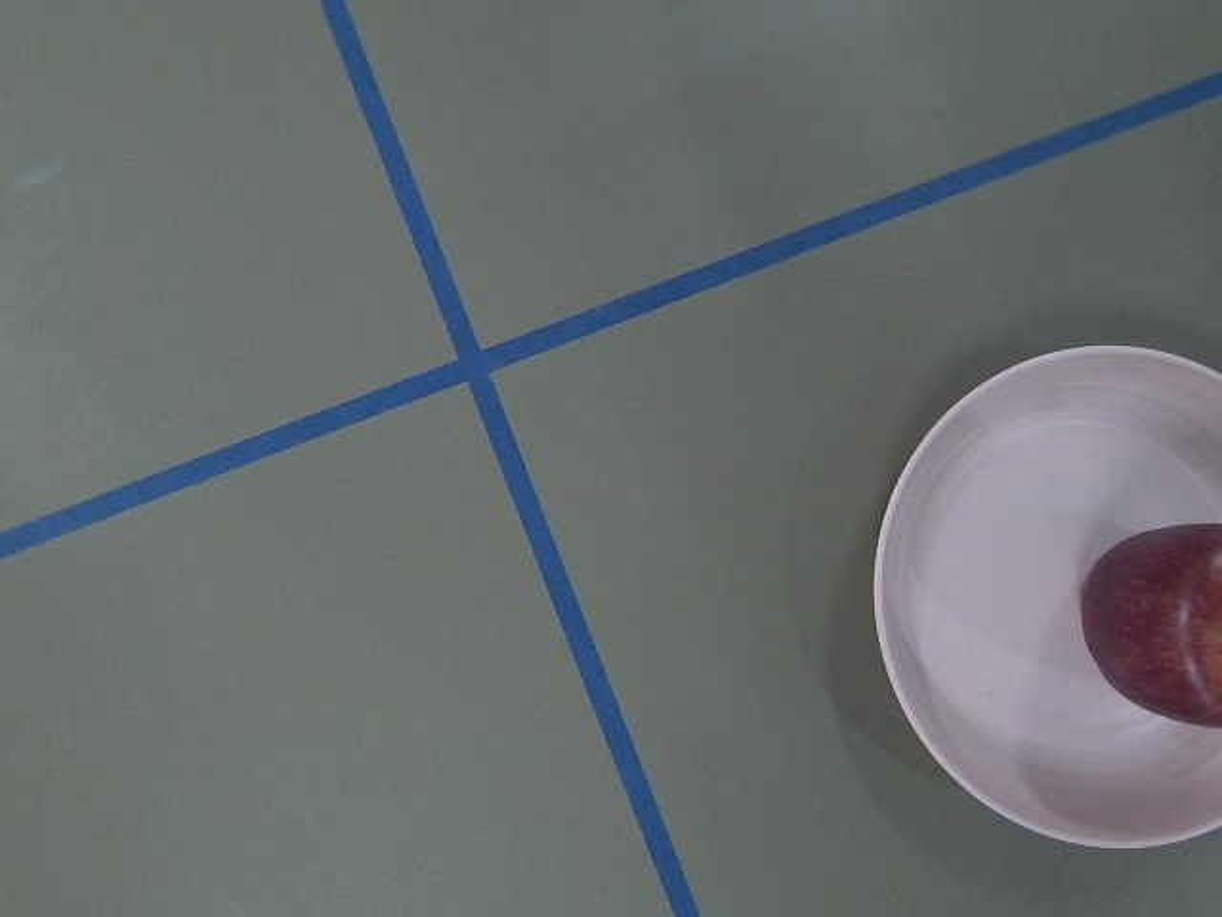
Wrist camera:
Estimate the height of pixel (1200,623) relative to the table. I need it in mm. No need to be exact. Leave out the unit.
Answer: 69
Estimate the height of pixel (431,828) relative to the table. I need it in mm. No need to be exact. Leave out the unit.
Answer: 0
